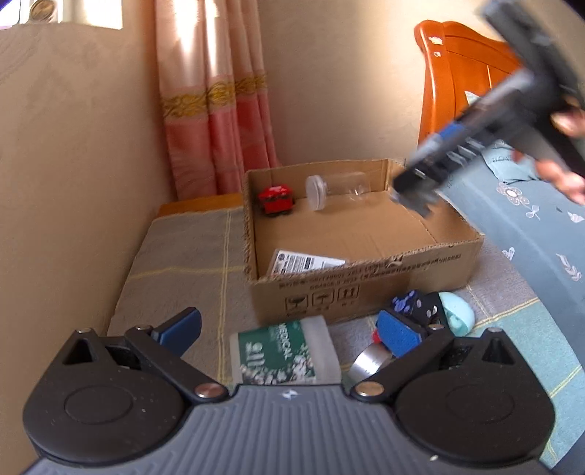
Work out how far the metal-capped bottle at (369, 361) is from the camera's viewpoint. 19.2 centimetres
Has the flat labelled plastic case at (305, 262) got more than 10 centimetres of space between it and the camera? yes
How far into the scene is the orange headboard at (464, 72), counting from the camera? 80.7 centimetres
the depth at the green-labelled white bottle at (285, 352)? 20.2 centimetres
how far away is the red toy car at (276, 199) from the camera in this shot 39.5 centimetres
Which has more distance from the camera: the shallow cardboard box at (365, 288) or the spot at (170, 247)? the spot at (170, 247)
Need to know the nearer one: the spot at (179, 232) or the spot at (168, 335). the spot at (168, 335)
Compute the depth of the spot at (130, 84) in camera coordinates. 34.9 centimetres
